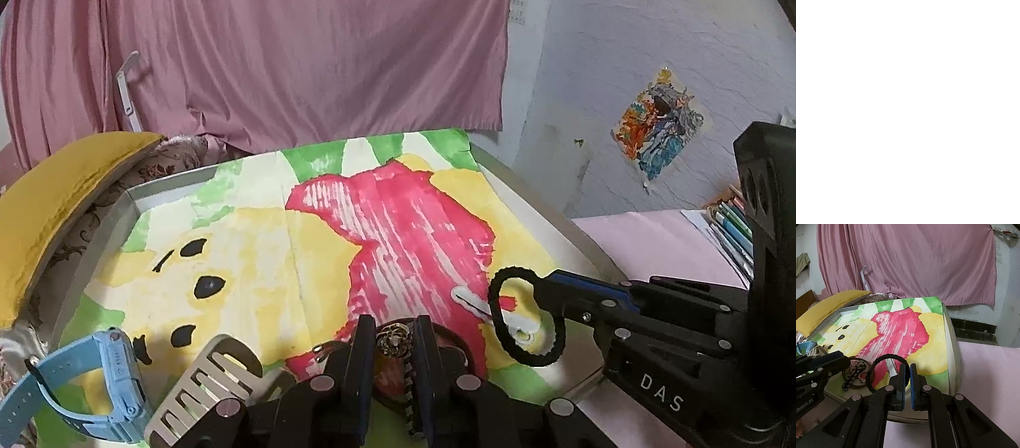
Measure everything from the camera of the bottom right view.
> What depth does the camera see pixel 958,330 at?
[1] 1.31 m
[2] 0.78 m
[1]
> For this image, determine the depth of pixel 960,261.
[1] 2.37 m
[2] 4.25 m
[3] 0.74 m
[4] 1.32 m
[3]
> How far is pixel 898,397 from pixel 958,330?
[1] 2.38 m
[2] 1.43 m
[2]
> camera distance: pixel 833,360 less than pixel 929,308?
[1] No
[2] Yes
[2]
